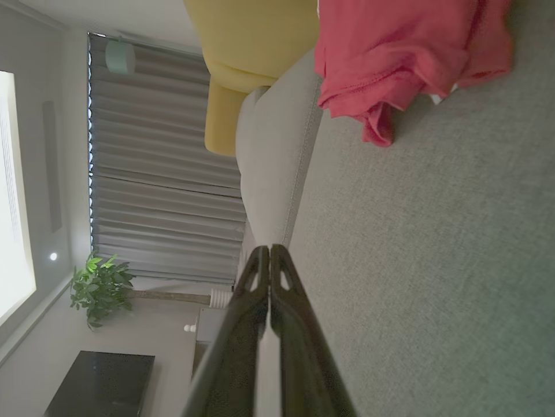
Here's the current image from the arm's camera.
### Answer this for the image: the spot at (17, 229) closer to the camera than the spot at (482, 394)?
no

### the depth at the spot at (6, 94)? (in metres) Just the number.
2.33

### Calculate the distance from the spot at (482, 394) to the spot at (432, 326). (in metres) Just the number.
0.03

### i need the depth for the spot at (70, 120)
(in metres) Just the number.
3.19

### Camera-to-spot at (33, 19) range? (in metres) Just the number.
2.49

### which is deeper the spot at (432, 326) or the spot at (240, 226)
spot at (240, 226)

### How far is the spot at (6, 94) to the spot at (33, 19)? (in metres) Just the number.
0.74

